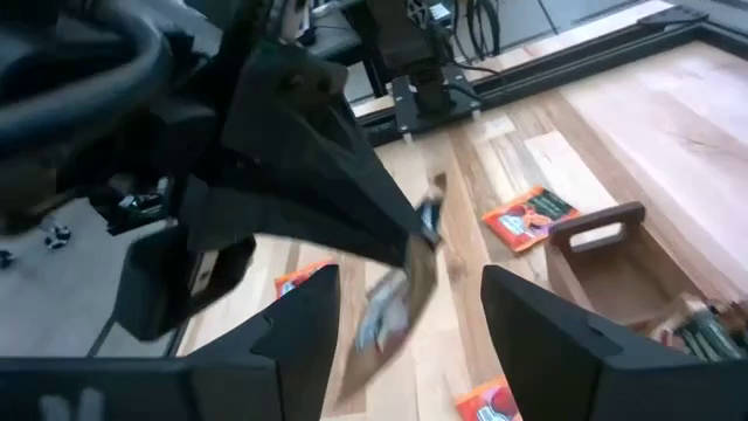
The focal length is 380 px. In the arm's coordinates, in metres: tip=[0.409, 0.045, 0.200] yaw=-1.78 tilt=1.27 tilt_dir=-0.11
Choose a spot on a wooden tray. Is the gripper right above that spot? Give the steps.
Wooden tray: at (614, 274)
Spot straight below the gripper: (421, 303)
Gap right in the image ~ 0.129 m
Gap up in the image ~ 0.135 m
Image right, in the arm's axes = (cos(yaw), sin(yaw)) = (cos(-1.78), sin(-1.78)) = (-0.208, -0.978)
Image up, in the arm's axes = (-sin(yaw), cos(yaw)) = (0.978, -0.208)
Move = gap right * image right + gap up * image up = 0.129 * (-0.208, -0.978) + 0.135 * (0.978, -0.208) = (0.105, -0.154) m
Goal = tip + move = (0.409, 0.045) + (0.105, -0.154) = (0.514, -0.109) m
Distance to move = sqrt(0.105**2 + (-0.154)**2) = 0.186 m
Lined up (within 0.02 m)? 0.186 >= 0.02, so no
